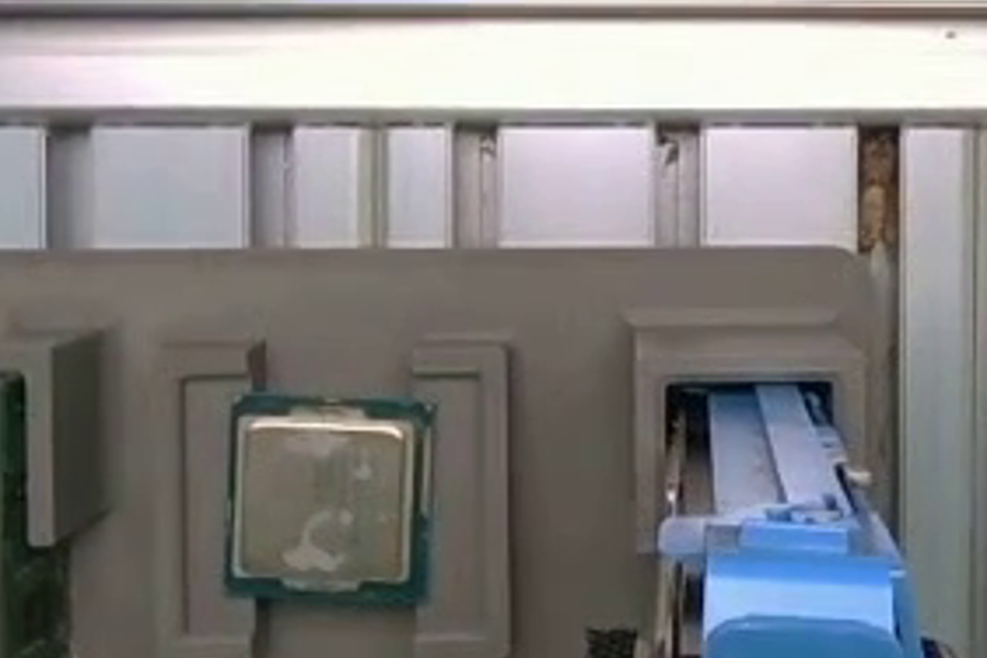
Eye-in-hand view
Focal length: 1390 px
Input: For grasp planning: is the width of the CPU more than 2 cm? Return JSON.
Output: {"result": true}
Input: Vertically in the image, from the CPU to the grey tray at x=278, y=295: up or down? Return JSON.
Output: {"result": "up"}
